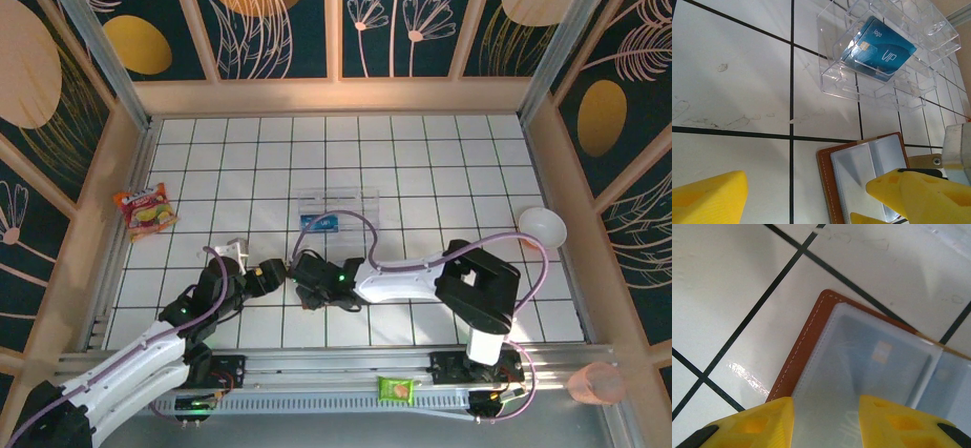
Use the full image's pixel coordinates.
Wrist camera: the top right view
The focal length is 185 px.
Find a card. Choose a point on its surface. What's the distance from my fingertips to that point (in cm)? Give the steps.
Where the fingertips would meet: at (823, 180), depth ~ 9.4 cm
Card: at (882, 49), depth ~ 19.9 cm
Forward = object depth - fingertip depth = 19.9 - 9.4 = 10.5 cm
Right of the fingertips ~ 6.5 cm
Down from the fingertips ~ -10.3 cm
Total distance = sqrt(forward**2 + right**2 + down**2) = sqrt(10.5**2 + 6.5**2 + (-10.3)**2) = 16.1 cm
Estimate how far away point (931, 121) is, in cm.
37.9
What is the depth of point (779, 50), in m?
0.18
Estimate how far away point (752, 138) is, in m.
0.15
